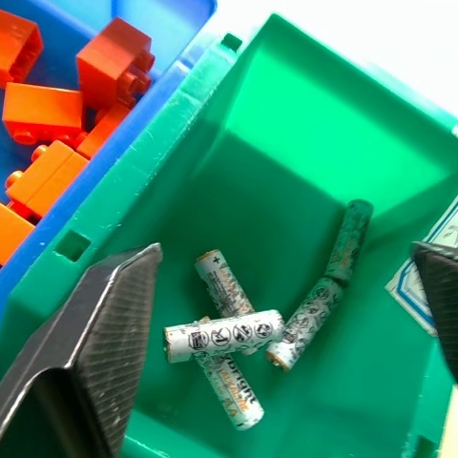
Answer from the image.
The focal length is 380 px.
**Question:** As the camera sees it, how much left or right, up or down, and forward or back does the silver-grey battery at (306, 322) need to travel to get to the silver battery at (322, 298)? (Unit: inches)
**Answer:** Right by 0.4 inches; up by 0.4 inches; forward by 0.3 inches

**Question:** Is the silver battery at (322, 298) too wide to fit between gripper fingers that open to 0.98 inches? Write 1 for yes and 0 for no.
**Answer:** 0

